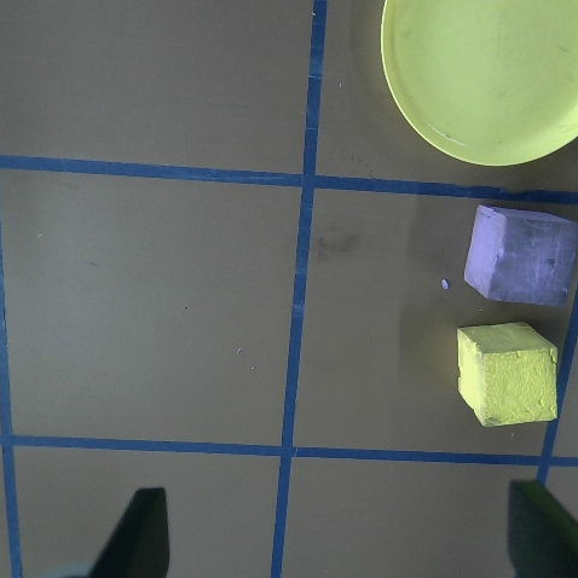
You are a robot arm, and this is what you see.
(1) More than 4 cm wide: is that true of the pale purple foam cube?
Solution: Yes.
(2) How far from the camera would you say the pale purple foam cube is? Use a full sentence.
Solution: The distance from the camera to the pale purple foam cube comes out to 40.0 cm.
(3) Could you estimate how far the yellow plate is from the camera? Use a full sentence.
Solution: The camera sees the yellow plate at a depth of 41.8 cm.
